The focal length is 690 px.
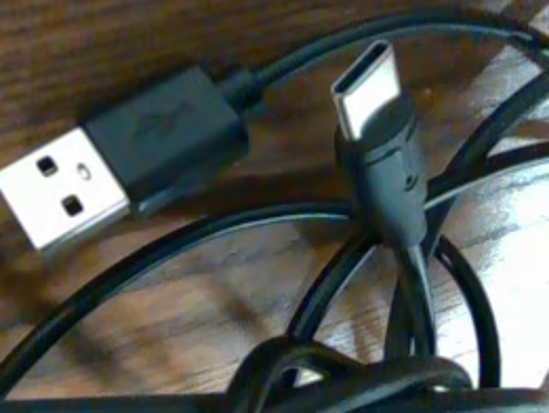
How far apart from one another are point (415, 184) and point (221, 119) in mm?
29

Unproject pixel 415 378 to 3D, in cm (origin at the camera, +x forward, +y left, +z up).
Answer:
(9.1, -1.8, -2.3)

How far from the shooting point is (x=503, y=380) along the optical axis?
0.142 meters

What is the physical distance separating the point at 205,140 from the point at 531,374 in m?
0.096

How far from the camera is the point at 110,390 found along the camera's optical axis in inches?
4.14

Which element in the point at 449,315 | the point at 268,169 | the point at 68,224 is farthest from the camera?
the point at 449,315

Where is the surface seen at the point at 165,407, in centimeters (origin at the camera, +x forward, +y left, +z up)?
(6.9, 1.1, -2.1)

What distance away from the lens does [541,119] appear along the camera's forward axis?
12.2cm

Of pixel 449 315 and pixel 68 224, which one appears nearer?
pixel 68 224

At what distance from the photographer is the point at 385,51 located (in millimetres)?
89

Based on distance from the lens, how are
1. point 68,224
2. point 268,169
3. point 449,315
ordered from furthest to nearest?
1. point 449,315
2. point 268,169
3. point 68,224

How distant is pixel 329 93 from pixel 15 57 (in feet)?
0.147

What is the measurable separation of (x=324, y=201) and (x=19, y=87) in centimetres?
4.8

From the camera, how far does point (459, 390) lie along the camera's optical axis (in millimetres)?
99

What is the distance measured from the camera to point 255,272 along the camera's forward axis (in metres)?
0.109

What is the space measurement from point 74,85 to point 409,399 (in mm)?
61

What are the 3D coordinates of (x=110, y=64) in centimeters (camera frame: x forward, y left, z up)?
(8.9, 2.2, 1.9)

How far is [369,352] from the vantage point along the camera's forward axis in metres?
0.124

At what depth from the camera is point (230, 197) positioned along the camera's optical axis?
10.2cm

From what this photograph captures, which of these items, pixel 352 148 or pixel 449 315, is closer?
pixel 352 148

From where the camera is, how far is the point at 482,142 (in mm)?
112

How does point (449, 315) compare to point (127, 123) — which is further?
point (449, 315)
